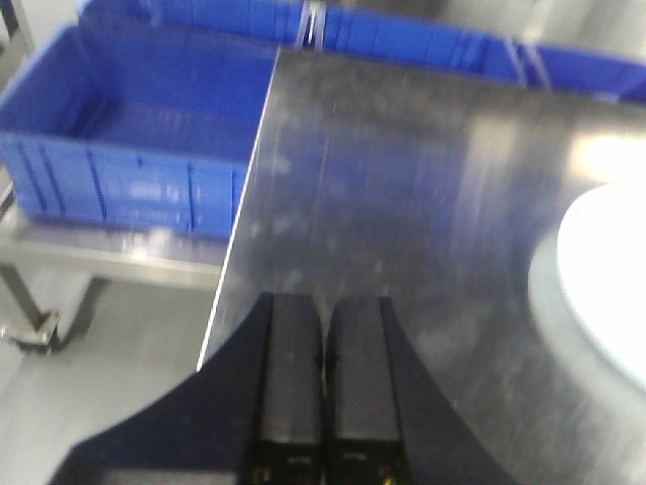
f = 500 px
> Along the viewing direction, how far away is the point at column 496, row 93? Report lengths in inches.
approximately 19 inches
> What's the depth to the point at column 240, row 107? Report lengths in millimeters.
approximately 1017 millimeters
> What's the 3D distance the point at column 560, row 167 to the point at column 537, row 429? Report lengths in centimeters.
approximately 23 centimeters
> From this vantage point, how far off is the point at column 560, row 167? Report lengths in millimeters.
approximately 410 millimeters
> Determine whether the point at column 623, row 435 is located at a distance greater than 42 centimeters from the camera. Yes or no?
no
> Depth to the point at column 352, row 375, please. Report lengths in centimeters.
approximately 9 centimeters
